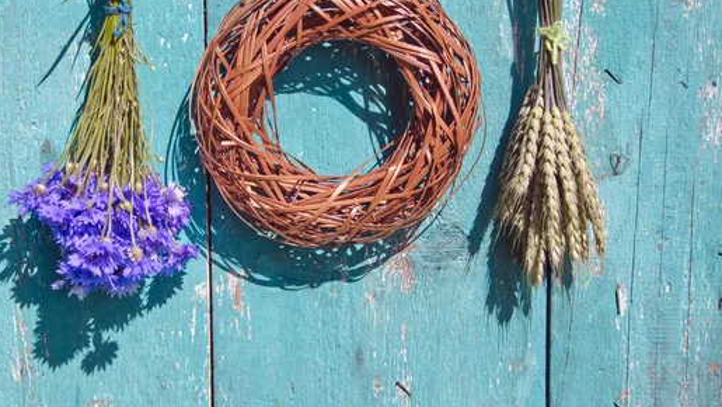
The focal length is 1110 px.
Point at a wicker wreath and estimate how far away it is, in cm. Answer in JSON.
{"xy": [253, 104], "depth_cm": 91.2}
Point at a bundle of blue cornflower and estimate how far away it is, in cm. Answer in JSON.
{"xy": [111, 162], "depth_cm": 89.9}
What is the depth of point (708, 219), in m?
0.947
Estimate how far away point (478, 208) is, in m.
0.950
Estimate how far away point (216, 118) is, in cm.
87.7
